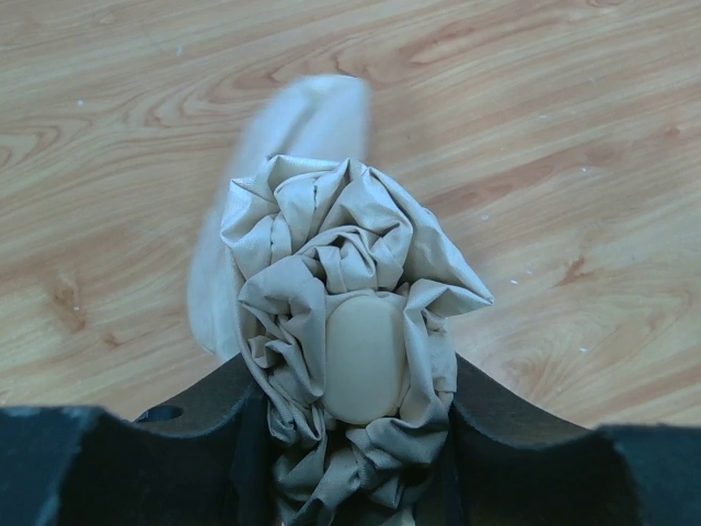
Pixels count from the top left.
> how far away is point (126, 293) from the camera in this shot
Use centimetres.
26.0
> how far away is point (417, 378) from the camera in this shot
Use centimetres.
8.8
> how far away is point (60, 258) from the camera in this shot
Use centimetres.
26.2
